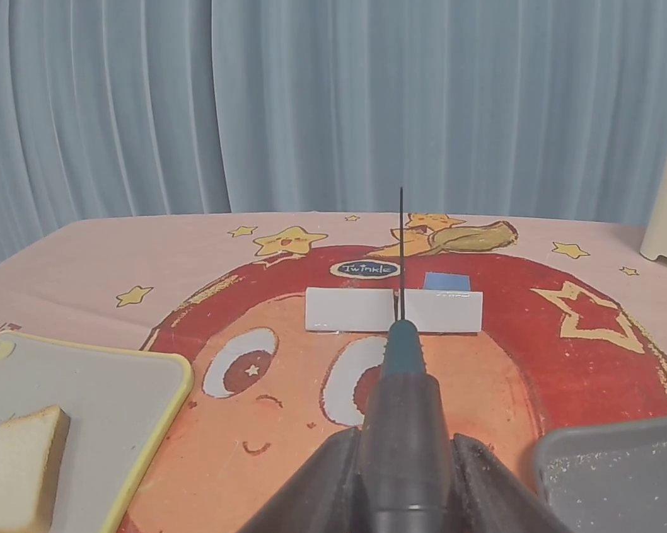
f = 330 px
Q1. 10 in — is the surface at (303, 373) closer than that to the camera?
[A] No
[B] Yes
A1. B

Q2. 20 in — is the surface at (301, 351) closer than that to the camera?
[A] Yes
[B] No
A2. A

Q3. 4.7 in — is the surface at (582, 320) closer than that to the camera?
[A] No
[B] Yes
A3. A

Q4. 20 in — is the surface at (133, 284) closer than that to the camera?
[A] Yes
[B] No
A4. A

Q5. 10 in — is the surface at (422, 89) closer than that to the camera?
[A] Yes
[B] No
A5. B

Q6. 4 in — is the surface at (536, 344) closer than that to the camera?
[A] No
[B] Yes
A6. A

